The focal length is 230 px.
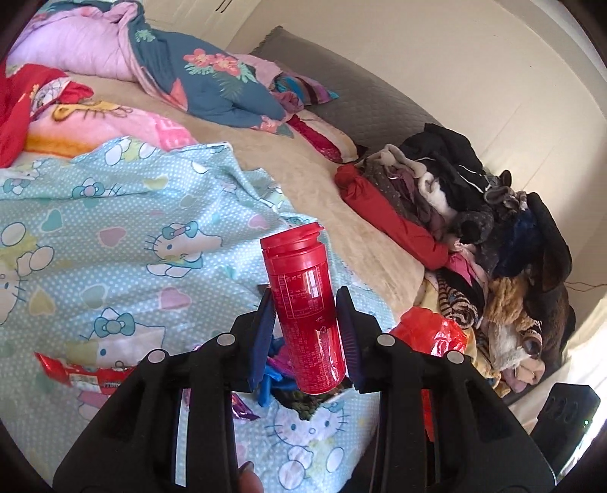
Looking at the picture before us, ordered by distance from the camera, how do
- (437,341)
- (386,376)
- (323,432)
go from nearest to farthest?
(386,376)
(437,341)
(323,432)

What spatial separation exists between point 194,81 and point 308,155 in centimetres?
55.2

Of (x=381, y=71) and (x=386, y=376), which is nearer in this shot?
(x=386, y=376)

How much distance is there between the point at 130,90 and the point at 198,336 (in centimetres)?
78.1

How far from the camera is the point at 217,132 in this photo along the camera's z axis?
60.1 cm

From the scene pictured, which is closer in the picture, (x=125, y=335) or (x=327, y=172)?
(x=125, y=335)

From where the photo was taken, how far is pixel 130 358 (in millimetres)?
144

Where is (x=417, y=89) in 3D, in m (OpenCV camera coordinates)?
(0.828, -1.107, 1.285)

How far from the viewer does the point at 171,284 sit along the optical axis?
22.1 cm

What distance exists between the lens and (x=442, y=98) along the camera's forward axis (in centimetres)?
121.3

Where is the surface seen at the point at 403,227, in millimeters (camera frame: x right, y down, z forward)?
(358, -50, 785)

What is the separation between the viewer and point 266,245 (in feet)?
0.338

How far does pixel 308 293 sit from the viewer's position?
10.3cm

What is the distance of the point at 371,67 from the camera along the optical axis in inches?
54.63

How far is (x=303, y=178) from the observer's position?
2.307 ft

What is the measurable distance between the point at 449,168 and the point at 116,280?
3.577 feet

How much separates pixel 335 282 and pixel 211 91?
667 millimetres

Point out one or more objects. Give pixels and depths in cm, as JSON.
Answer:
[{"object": "red plastic bottle", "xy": [306, 311], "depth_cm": 10.4}]
